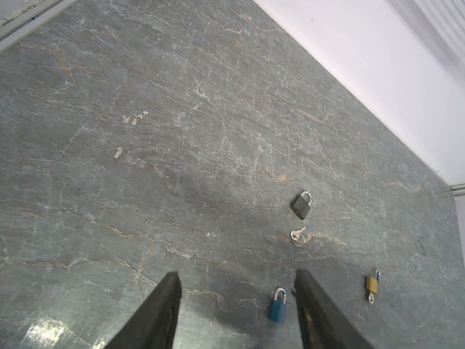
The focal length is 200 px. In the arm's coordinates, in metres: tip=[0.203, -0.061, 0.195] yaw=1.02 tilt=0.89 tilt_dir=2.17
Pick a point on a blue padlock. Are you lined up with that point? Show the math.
Blue padlock: at (277, 311)
Going straight down, the gripper lands at: (166, 258)
Error right in the picture ≈ 0.162 m
Error up in the picture ≈ -0.073 m
Picture right, in the arm's axes = (cos(yaw), sin(yaw)) = (cos(1.02), sin(1.02)) = (0.523, 0.852)
Picture up, in the arm's axes = (-sin(yaw), cos(yaw)) = (-0.852, 0.523)
Move = error right × picture right + error up × picture up = 0.162 × (0.523, 0.852) + (-0.073) × (-0.852, 0.523) = (0.147, 0.100) m
Goal = tip + move = (0.203, -0.061) + (0.147, 0.100) = (0.350, 0.039) m
Length of the move = √(0.147² + 0.100²) = 0.178 m
Lined up (within 0.02 m)? 0.178 ≥ 0.02, so no
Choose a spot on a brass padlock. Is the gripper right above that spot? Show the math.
Brass padlock: at (373, 281)
Going straight down, the gripper lands at: (166, 258)
Error right in the picture ≈ 0.396 m
Error up in the picture ≈ -0.055 m
Picture right, in the arm's axes = (cos(yaw), sin(yaw)) = (cos(1.02), sin(1.02)) = (0.523, 0.852)
Picture up, in the arm's axes = (-sin(yaw), cos(yaw)) = (-0.852, 0.523)
Move = error right × picture right + error up × picture up = 0.396 × (0.523, 0.852) + (-0.055) × (-0.852, 0.523) = (0.254, 0.309) m
Goal = tip + move = (0.203, -0.061) + (0.254, 0.309) = (0.457, 0.248) m
Length of the move = √(0.254² + 0.309²) = 0.400 m
Lined up (within 0.02 m)? 0.400 ≥ 0.02, so no
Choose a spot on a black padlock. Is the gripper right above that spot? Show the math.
Black padlock: at (301, 206)
Going straight down, the gripper lands at: (166, 258)
Error right in the picture ≈ 0.228 m
Error up in the picture ≈ 0.076 m
Picture right, in the arm's axes = (cos(yaw), sin(yaw)) = (cos(1.02), sin(1.02)) = (0.523, 0.852)
Picture up, in the arm's axes = (-sin(yaw), cos(yaw)) = (-0.852, 0.523)
Move = error right × picture right + error up × picture up = 0.228 × (0.523, 0.852) + 0.076 × (-0.852, 0.523) = (0.054, 0.234) m
Goal = tip + move = (0.203, -0.061) + (0.054, 0.234) = (0.257, 0.173) m
Length of the move = √(0.054² + 0.234²) = 0.240 m
Lined up (within 0.02 m)? 0.240 ≥ 0.02, so no
